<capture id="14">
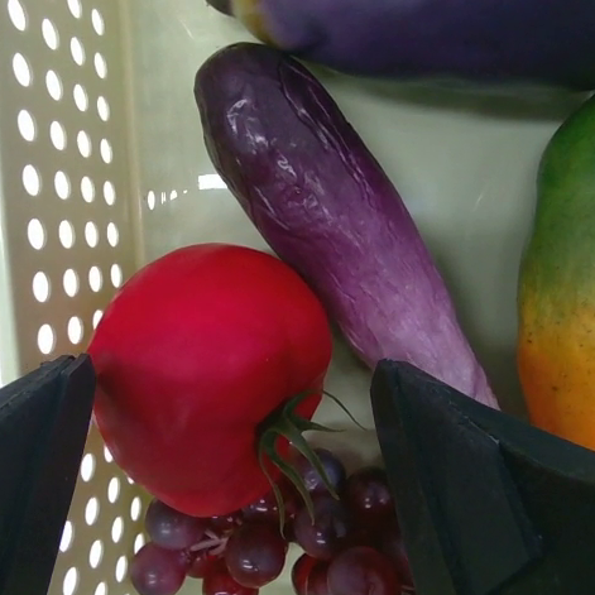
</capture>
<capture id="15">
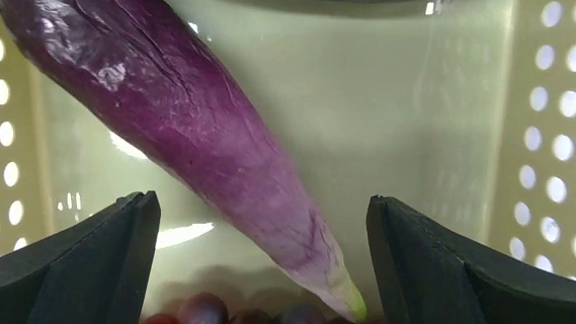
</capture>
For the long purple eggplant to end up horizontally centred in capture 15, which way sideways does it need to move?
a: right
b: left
a: right
